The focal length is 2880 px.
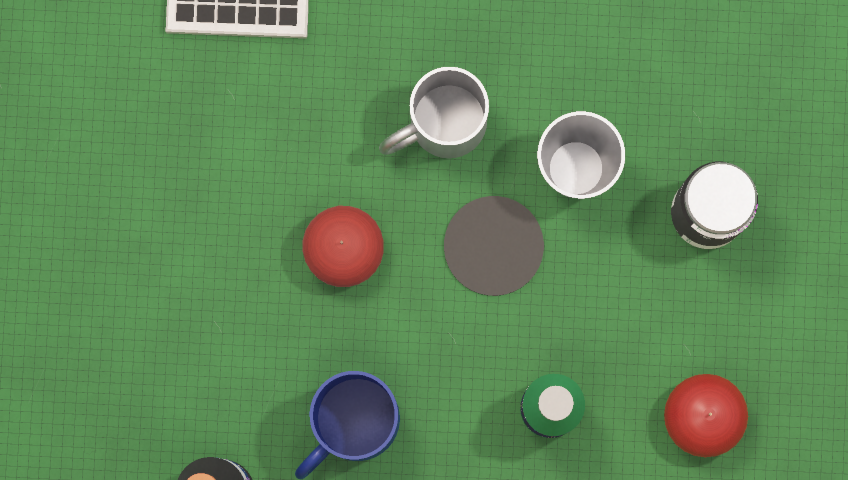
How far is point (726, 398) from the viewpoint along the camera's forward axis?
2.569 meters

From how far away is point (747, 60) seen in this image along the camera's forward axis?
8.730ft

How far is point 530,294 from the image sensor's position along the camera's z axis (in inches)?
104.04

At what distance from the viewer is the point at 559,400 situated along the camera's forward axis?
249.3cm

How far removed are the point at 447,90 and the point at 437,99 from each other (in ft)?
0.041

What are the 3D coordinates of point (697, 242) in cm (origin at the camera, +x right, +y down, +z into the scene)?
(24.7, 0.2, 260.4)

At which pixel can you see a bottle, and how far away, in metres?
(552, 406), 2.493 metres

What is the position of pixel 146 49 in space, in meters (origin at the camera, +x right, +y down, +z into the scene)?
(-0.256, -0.176, 2.665)

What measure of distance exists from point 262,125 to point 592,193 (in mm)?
325

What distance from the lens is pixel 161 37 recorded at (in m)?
2.666

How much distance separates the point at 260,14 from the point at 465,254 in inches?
11.42

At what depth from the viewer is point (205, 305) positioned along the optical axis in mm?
2644

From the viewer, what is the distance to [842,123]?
2.655 meters

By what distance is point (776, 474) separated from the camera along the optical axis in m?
2.626

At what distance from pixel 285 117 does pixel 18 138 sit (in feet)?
0.810

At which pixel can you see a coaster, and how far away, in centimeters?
(493,245), 264.3 centimeters
